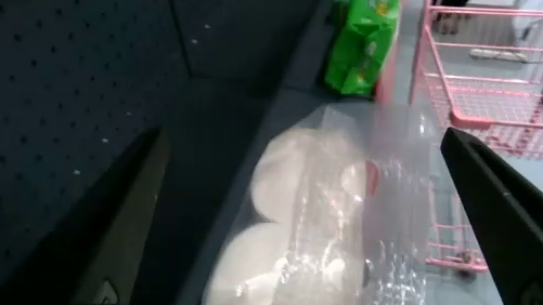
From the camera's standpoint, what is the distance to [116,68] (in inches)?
15.15

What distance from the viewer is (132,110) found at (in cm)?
41.9

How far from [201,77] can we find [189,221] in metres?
0.23

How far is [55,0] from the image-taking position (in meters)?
0.30

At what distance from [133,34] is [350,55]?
0.27 m

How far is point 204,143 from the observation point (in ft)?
1.42

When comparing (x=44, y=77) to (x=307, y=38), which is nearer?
(x=44, y=77)

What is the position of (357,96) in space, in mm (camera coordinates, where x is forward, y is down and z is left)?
(489, -76, -117)

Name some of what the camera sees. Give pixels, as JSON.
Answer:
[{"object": "pink cart", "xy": [498, 63]}]

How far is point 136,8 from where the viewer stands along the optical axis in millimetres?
398

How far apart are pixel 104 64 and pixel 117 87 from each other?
0.096 ft

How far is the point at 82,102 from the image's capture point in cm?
35.1

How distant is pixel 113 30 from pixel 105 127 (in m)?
0.10

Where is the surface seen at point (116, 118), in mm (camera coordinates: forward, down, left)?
(396, -37, 170)

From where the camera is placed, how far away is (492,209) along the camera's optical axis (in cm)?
9.3

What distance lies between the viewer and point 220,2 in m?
0.58

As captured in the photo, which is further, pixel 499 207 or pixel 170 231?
pixel 170 231

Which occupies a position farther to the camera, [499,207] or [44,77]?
[44,77]
